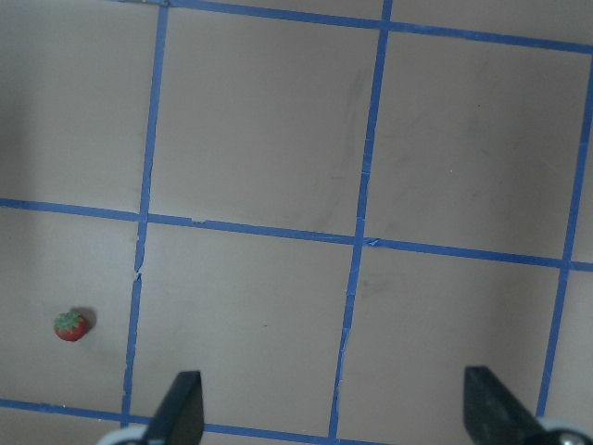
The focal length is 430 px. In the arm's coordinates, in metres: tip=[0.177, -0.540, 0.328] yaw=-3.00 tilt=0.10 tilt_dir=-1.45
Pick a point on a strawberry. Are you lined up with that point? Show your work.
Strawberry: pixel (70, 324)
Going straight down, the gripper lands at: (311, 272)
Error right in the image ≈ -0.264 m
Error up in the image ≈ -0.048 m
Image right, in the arm's axes = (cos(yaw), sin(yaw)) = (cos(-3.00), sin(-3.00)) = (-0.990, -0.141)
Image up, in the arm's axes = (-sin(yaw), cos(yaw)) = (0.141, -0.990)
Move = error right × image right + error up × image up = -0.264 × (-0.990, -0.141) + (-0.048) × (0.141, -0.990) = (0.255, 0.085) m
Target = tip + move = (0.177, -0.540) + (0.255, 0.085) = (0.432, -0.455) m
Length of the move = √(0.255² + 0.085²) = 0.269 m
Lined up (within 0.02 m)? 0.269 ≥ 0.02, so no
